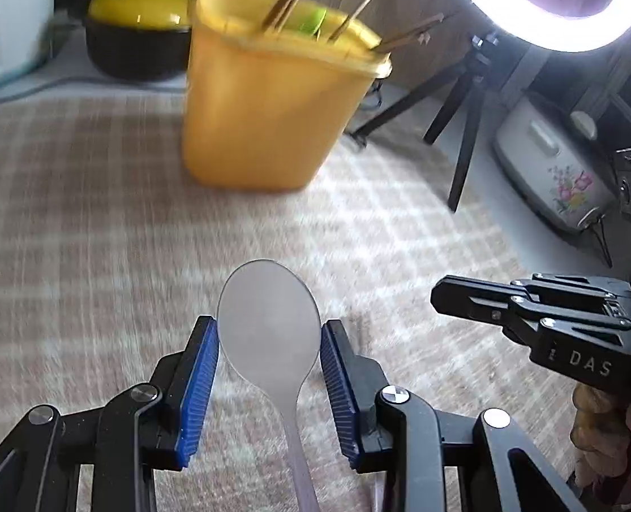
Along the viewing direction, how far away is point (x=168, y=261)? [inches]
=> approx. 8.7 inches
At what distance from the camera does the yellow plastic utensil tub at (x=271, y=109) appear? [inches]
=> approx. 8.6 inches
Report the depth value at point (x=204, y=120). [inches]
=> approx. 8.7 inches
